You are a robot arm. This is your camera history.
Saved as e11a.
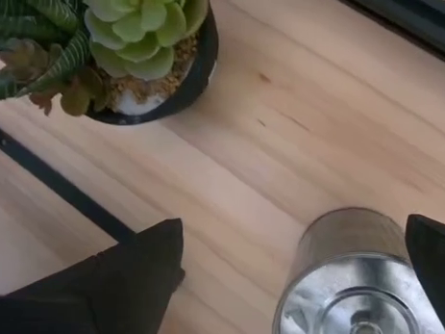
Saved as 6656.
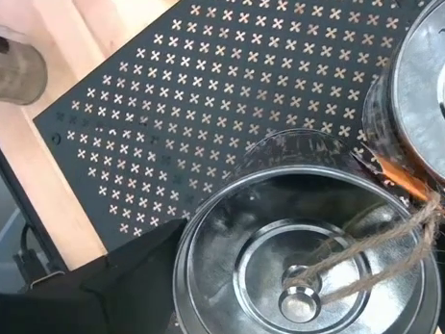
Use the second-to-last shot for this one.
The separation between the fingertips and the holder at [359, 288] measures 3.5 cm.
